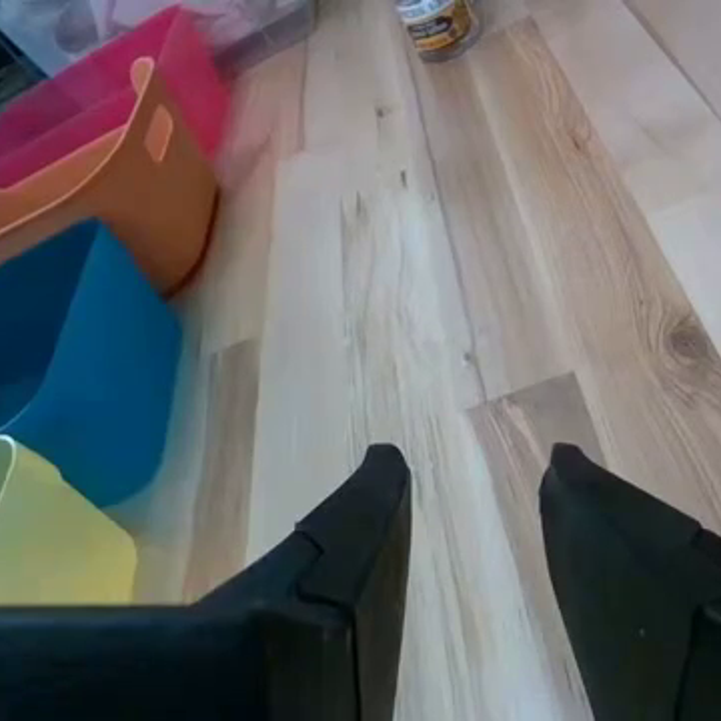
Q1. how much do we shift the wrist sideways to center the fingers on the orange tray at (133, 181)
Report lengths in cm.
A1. left by 15.0 cm

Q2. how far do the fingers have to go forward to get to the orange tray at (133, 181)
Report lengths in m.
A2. about 0.236 m

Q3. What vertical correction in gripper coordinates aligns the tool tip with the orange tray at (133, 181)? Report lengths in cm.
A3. up by 3.3 cm

